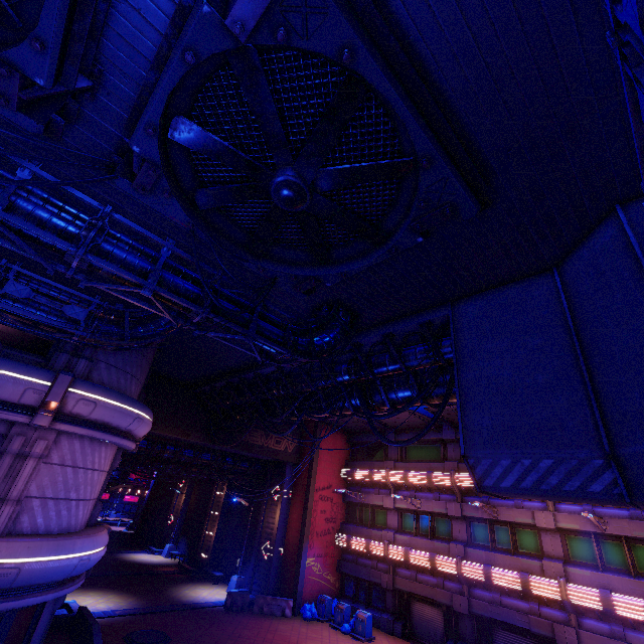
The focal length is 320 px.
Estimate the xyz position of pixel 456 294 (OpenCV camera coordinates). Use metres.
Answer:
(4.13, -0.85, 9.89)

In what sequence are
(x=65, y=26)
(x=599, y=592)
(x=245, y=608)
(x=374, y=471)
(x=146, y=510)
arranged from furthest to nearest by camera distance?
(x=146, y=510), (x=374, y=471), (x=245, y=608), (x=599, y=592), (x=65, y=26)

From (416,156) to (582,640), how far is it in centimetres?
2225

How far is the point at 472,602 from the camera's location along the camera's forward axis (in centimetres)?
1809

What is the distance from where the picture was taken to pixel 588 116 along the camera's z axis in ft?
17.4

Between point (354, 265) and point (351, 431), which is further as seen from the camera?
point (351, 431)

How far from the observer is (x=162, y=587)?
23.3 metres

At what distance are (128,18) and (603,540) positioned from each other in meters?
25.6

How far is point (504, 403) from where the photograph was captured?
26.0 ft

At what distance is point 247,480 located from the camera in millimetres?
26984

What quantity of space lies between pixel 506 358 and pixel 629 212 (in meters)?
3.91

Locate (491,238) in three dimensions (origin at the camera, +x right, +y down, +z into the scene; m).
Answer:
(4.12, -2.02, 7.82)

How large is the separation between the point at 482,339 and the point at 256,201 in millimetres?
6983

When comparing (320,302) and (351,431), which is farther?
(351,431)

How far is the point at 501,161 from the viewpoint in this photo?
6137 mm

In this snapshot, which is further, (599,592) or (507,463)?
(599,592)

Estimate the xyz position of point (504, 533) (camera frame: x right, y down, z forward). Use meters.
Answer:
(10.74, 12.46, 18.94)

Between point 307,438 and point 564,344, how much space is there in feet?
75.9

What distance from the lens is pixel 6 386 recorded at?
31.9ft

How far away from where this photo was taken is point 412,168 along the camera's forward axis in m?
5.59

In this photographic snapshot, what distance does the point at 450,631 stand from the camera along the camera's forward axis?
61.2 feet

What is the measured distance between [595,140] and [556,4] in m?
2.39

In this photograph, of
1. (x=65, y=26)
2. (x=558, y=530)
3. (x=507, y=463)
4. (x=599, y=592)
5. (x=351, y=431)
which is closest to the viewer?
(x=65, y=26)
